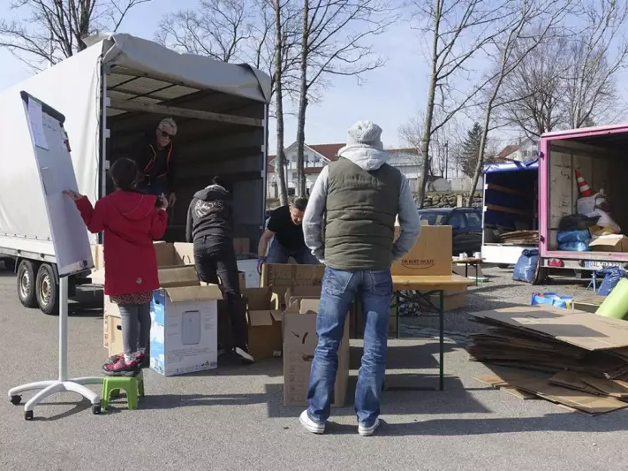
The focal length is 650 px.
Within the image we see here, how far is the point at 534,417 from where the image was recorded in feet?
14.0

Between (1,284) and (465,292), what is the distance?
27.9 feet

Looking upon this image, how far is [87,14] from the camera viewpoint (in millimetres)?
19200

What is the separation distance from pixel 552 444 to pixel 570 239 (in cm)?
743

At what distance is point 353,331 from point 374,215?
3.03m

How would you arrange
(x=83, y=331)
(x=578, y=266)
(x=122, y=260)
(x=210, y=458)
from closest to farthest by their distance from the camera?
(x=210, y=458)
(x=122, y=260)
(x=83, y=331)
(x=578, y=266)

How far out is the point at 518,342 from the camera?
17.4 ft

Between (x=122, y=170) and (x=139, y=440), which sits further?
(x=122, y=170)

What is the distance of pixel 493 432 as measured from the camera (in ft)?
13.1

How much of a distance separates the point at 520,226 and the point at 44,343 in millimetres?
10185

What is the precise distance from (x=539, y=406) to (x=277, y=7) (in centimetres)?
1491

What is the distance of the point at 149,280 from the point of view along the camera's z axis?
4.67 m

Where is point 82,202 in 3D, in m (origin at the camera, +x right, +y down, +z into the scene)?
(-1.58, -0.22, 4.46)

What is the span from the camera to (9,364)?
5.75 meters

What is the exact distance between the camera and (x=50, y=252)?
764cm

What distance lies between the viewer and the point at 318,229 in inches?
160

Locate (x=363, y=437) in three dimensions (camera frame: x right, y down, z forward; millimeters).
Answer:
(294, 1201, 3875)

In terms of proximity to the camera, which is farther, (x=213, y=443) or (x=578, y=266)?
(x=578, y=266)

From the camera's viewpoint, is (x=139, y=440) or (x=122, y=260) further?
(x=122, y=260)

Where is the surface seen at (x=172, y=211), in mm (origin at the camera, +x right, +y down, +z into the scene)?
(-2255, -381, 10442)

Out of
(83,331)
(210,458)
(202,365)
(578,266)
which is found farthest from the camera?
(578,266)

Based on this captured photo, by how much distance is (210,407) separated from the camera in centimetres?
447

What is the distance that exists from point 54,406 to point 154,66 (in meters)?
3.77
